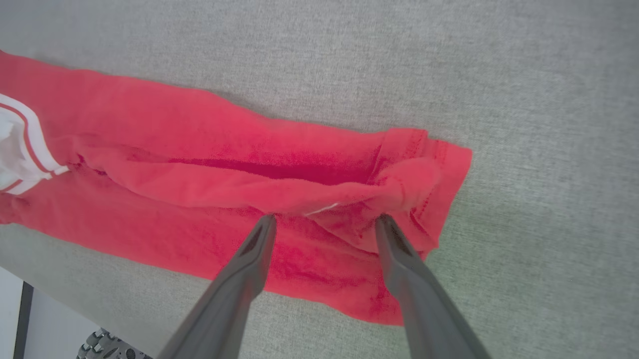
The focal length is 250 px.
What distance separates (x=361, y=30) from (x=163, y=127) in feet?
0.52

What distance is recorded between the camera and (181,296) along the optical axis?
0.19 m

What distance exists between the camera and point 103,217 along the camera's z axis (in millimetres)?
209

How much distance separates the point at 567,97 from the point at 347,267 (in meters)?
0.15

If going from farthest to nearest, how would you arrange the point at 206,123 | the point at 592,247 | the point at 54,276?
the point at 54,276
the point at 206,123
the point at 592,247

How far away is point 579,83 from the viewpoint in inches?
5.04

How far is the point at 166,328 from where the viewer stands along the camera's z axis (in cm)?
19.8

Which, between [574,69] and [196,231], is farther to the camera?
[196,231]

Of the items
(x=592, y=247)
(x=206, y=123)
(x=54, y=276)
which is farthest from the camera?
(x=54, y=276)

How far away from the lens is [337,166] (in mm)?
144

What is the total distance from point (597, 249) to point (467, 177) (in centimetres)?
7.2

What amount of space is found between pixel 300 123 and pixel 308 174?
3.3 cm

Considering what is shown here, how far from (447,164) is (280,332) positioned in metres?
0.15

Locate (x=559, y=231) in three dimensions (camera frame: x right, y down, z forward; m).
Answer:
(0.125, 0.029, 0.124)

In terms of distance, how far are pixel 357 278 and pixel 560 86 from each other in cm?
15.6

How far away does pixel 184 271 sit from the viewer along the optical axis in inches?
7.21

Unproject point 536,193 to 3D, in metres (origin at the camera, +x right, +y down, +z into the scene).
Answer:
(0.115, 0.010, 0.128)

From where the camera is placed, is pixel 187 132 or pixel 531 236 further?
pixel 187 132

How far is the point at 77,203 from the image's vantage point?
0.22m

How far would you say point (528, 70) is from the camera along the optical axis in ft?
0.44

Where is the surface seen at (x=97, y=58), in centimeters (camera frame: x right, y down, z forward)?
(-21.6, -11.4, 23.1)

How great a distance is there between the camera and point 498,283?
5.15 inches

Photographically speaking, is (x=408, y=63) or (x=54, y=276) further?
(x=54, y=276)
